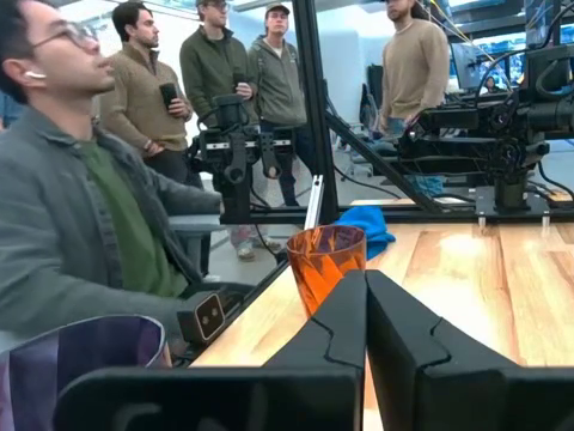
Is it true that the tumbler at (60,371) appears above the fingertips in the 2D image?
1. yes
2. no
2
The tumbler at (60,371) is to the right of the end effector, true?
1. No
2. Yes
1
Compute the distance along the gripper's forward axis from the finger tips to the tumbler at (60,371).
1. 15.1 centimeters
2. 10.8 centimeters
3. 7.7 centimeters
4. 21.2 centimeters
3
